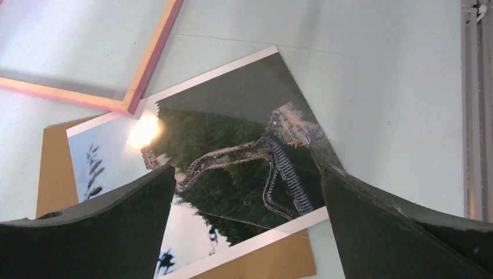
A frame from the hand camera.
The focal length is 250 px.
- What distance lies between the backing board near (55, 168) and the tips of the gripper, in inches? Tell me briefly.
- The gap is 16.2 in.
